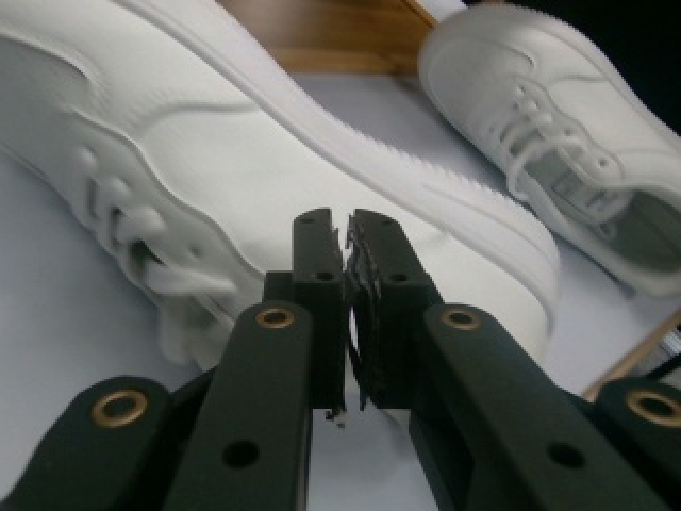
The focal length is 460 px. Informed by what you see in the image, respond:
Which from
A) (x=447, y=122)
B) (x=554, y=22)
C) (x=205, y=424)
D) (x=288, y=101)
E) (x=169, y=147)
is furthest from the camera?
(x=447, y=122)

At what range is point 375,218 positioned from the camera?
119mm

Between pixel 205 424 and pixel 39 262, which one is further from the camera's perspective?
pixel 39 262

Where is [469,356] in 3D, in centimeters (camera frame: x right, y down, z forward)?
(1.9, 1.5, 7.0)

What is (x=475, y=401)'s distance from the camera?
2.39 inches

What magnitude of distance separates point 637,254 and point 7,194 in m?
0.424

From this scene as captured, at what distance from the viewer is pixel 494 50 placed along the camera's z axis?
35.6 centimetres

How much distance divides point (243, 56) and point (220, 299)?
0.081 metres

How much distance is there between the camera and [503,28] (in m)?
0.354

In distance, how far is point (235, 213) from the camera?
5.36 inches

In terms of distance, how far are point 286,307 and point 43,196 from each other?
18.5 cm

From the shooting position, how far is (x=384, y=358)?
0.088 metres

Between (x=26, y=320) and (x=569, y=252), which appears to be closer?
(x=26, y=320)

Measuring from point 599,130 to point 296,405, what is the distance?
0.334 meters

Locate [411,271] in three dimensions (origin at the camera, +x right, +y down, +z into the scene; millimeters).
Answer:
(14, 3, 91)

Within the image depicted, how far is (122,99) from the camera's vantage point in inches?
5.14

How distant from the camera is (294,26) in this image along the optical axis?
0.414 metres

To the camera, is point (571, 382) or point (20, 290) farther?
point (571, 382)

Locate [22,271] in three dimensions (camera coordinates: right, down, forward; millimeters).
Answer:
(-132, 7, 182)

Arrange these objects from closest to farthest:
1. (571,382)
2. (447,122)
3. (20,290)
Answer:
(20,290)
(571,382)
(447,122)

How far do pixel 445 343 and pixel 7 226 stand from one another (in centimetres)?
20.2

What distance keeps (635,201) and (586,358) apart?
0.148 meters

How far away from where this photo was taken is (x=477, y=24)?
0.364 meters
